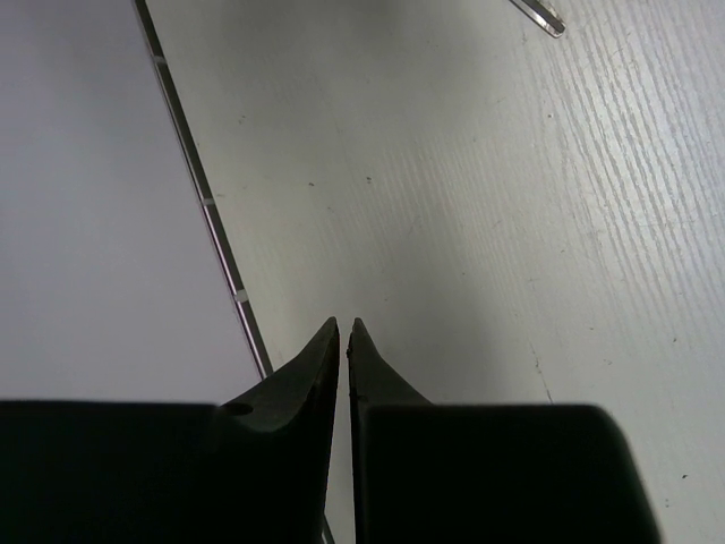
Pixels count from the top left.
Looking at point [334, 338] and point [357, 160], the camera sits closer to point [334, 338].
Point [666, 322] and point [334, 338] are 17 centimeters apart.
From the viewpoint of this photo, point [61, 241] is 33 centimeters away.
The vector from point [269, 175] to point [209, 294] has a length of 9 centimeters.
